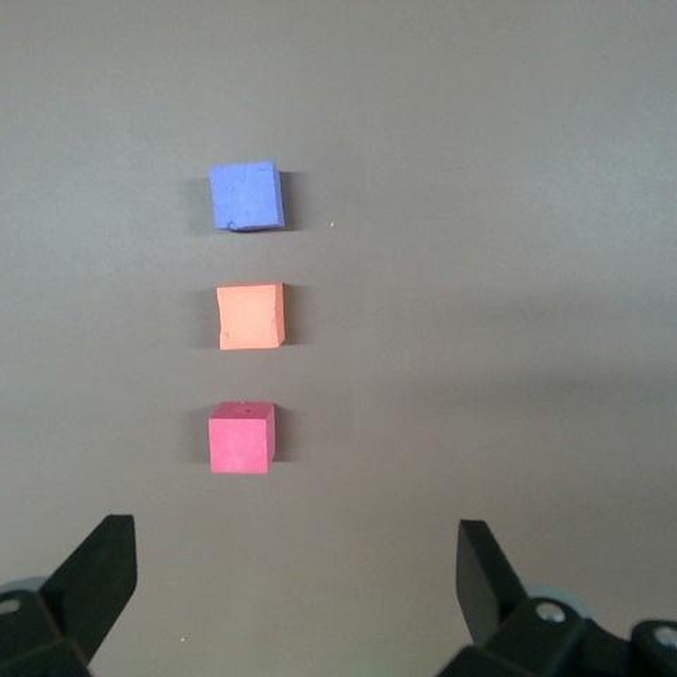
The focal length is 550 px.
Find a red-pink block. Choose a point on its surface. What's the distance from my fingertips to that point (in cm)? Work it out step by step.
Where the fingertips would meet: at (297, 551), depth ≈ 16.4 cm
Red-pink block: at (240, 426), depth ≈ 55.7 cm
Ahead = object depth − fingertip depth = 55.7 − 16.4 = 39.3 cm
Right of the fingertips ≈ -8.2 cm
Down from the fingertips ≈ 2.1 cm
Distance = √(ahead² + right² + down²) = √(39.3² + (-8.2)² + 2.1²) = 40.2 cm
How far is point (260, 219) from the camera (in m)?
0.524
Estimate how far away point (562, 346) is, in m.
0.593
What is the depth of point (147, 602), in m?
0.658
